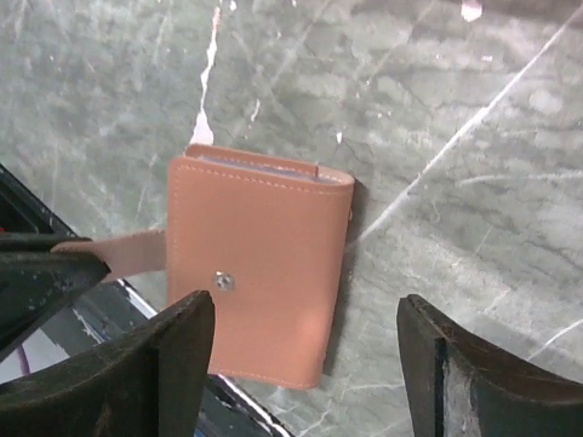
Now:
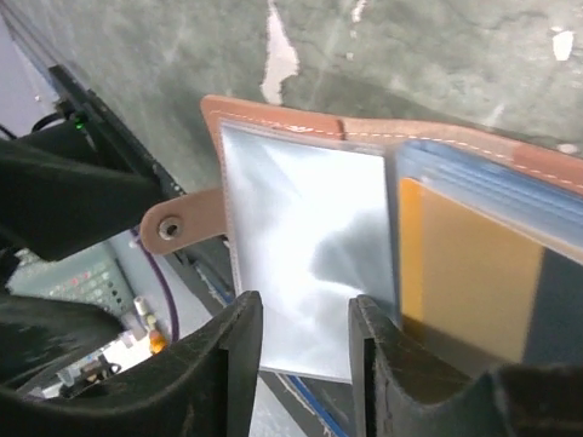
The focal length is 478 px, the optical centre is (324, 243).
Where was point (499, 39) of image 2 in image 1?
[316, 133]
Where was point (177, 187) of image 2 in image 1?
[73, 235]
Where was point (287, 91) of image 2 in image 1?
hidden
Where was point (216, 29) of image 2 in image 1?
[156, 117]
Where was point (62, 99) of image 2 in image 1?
out of view
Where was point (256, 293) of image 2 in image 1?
moved
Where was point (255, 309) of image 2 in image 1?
moved
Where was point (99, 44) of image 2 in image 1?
[24, 117]
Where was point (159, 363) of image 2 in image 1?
on the gripper
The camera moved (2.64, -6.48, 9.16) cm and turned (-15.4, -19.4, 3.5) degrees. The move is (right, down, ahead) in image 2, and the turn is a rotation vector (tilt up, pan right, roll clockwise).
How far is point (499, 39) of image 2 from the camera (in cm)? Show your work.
Match in image 1: (316, 133)
Lens distortion: small
With the camera's turn undone = (316, 133) rotated by (15.4, 19.4, -3.5) degrees = (480, -32)
Shift in y = -32 − 39 = -71 px
Pixels from centre = -32 − 243 = -275 px
Depth = (focal length × move down − pixels from centre × move ahead) ÷ shift = (478 × (-6.48) − (-275) × 9.16) ÷ (-71) = (-3097.44 − (-2519)) ÷ (-71) = -578.44 ÷ (-71) = 8.1 cm
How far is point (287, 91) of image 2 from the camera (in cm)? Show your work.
Match in image 1: hidden, so can't triangulate
Depth by eye ≈ 14.7 cm
